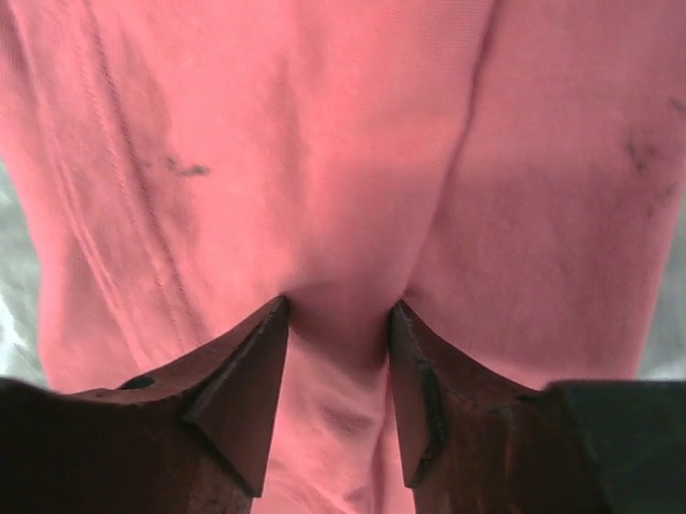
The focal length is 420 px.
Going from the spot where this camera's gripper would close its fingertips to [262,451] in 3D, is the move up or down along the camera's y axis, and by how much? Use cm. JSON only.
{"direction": "down", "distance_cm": 3.0}

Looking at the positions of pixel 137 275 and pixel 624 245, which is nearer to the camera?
pixel 624 245

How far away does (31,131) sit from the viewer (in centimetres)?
14.6

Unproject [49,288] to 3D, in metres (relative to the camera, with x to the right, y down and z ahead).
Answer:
(-0.121, 0.014, 0.167)

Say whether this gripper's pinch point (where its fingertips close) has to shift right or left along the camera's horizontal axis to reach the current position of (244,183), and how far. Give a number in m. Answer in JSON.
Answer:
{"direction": "left", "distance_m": 0.030}

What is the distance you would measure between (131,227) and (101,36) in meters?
0.062

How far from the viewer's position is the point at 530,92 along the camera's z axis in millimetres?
118

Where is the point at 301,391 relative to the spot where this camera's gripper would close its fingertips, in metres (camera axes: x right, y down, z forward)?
(-0.013, 0.032, 0.005)

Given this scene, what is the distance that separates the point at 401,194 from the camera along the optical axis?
126mm

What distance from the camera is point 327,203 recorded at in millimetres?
131

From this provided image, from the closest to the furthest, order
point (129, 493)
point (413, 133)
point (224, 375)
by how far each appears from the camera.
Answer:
1. point (129, 493)
2. point (224, 375)
3. point (413, 133)

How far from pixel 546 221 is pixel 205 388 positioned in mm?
108

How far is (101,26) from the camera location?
5.11 inches

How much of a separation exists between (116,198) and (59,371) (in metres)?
0.087

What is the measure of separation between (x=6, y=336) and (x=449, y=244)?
19.9 cm

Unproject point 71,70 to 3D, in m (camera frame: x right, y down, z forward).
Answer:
(-0.091, -0.060, 0.136)

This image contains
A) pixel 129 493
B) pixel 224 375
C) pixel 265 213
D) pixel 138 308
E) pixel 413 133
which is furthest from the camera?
pixel 138 308

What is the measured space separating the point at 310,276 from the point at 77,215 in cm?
9.0

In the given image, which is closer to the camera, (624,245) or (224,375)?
(224,375)

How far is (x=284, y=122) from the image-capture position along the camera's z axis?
13.0cm

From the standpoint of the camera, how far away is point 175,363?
0.290 feet

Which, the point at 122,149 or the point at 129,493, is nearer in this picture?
the point at 129,493

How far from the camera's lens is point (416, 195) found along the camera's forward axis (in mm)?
127

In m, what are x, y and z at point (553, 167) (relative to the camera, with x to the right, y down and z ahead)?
(0.059, -0.026, 0.123)

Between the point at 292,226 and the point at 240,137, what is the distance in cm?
3.3

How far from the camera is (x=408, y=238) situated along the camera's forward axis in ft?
0.433

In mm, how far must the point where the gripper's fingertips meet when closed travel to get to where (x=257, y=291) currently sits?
29
